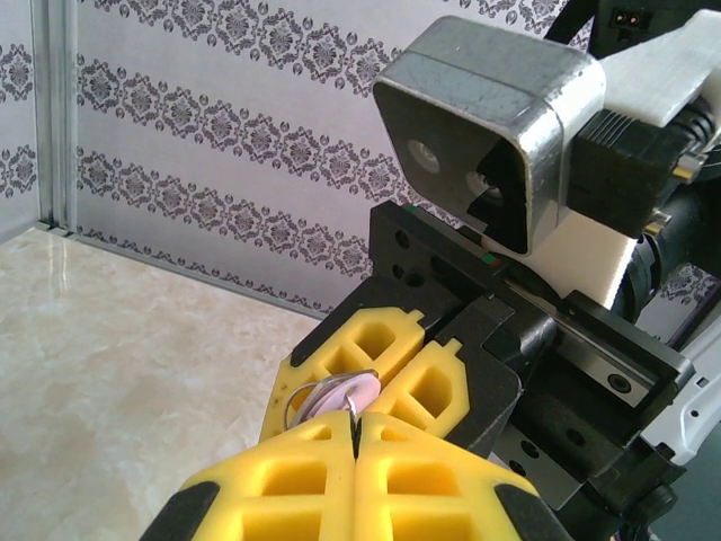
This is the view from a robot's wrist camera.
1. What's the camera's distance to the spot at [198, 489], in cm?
Its depth is about 6.3 cm.
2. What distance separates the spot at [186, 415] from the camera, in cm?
Its depth is about 44.5 cm.
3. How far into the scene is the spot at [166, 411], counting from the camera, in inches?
It's 17.3 in away.
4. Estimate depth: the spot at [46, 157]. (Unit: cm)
That's 65.5 cm.
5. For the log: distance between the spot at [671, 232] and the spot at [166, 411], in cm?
I get 44.0 cm.
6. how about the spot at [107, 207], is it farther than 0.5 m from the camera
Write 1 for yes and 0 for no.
1
